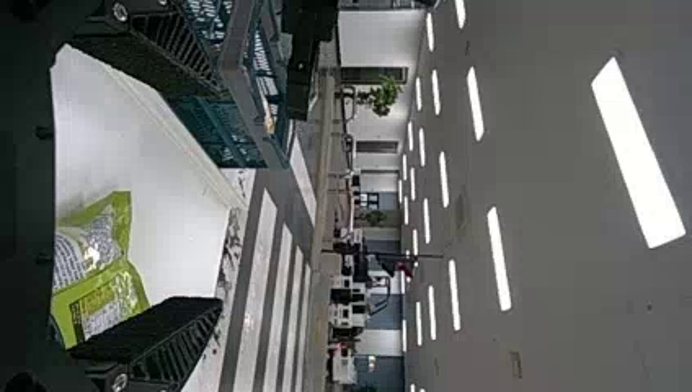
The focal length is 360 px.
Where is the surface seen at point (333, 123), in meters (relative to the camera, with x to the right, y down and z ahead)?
(-0.438, -1.748, 8.724)

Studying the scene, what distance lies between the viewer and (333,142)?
9.013m

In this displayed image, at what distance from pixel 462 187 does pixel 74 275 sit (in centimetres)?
615.8

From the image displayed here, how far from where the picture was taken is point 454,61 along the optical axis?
271.26 inches

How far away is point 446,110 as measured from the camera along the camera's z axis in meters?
7.419

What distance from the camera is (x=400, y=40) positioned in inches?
403.06

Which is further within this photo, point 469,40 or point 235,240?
point 469,40

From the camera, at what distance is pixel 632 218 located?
218.1cm

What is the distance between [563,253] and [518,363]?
1.522 metres

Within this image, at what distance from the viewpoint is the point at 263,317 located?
3.675 m

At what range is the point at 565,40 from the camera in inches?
118.30

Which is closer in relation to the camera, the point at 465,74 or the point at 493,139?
the point at 493,139

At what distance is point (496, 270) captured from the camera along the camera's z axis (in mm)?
4405

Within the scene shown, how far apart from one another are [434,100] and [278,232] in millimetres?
5650

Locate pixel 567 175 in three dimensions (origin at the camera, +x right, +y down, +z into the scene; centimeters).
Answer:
(178.8, -15.7, 292.4)

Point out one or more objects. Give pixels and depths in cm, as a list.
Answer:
- green bag (98,283): 34.9 cm
- crate (237,62): 48.3 cm

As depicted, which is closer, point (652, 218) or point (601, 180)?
point (652, 218)

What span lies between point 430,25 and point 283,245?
291.48 inches
